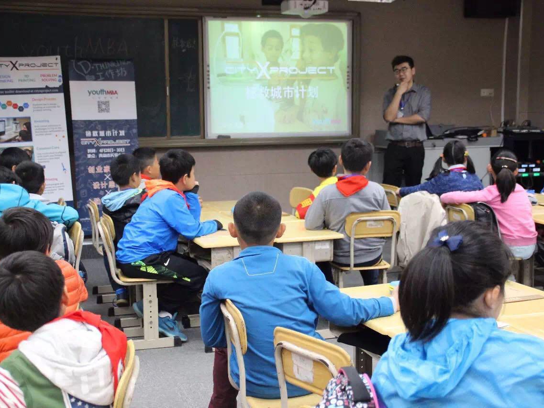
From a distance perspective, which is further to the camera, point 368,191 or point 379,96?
point 379,96

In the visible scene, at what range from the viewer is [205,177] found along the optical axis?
6.85m

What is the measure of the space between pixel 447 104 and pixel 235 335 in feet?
20.8

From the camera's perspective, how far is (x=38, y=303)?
1.54 metres

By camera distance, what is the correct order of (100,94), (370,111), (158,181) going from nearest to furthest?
(158,181), (100,94), (370,111)

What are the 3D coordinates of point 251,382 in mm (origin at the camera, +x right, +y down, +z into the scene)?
(-65, 576, 2064)

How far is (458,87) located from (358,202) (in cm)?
442

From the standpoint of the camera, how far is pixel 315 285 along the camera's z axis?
207 cm

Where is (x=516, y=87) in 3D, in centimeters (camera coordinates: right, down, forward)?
(298, -142, 783)

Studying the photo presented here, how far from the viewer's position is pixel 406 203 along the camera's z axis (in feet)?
13.9

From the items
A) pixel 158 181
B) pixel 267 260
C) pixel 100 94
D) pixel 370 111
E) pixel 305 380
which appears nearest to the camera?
pixel 305 380

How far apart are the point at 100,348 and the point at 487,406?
0.90 m

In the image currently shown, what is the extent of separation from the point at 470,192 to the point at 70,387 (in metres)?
3.38

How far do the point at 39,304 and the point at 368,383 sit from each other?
0.82 m

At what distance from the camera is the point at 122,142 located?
6.22m

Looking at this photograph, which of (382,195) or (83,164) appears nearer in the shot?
(382,195)

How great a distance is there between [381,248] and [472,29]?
4.64 m

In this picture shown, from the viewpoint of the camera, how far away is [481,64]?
7747 millimetres

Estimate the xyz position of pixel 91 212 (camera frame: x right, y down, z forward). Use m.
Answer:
(-1.26, 0.06, 4.46)

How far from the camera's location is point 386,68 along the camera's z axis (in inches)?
291

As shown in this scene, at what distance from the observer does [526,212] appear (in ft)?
13.4

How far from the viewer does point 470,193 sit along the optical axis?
4278 millimetres

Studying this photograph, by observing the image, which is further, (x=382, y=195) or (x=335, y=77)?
(x=335, y=77)
